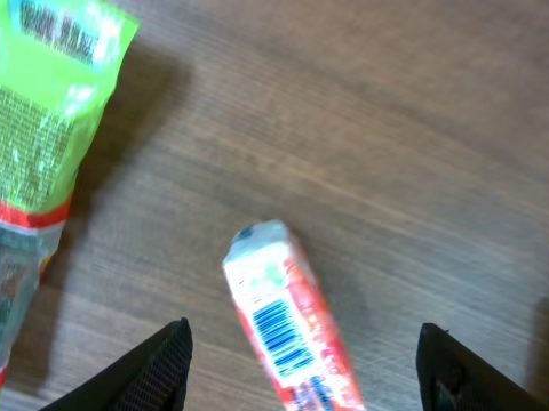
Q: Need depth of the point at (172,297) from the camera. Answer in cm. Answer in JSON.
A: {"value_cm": 17.7}
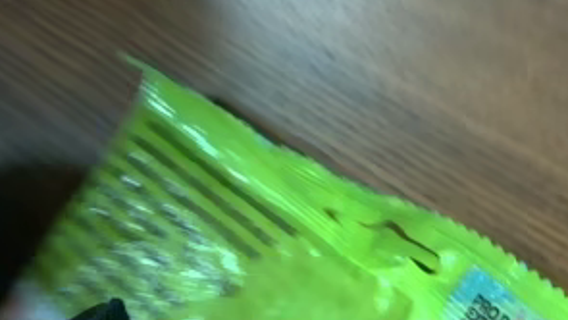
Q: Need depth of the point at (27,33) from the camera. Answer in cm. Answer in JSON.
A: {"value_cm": 21.1}
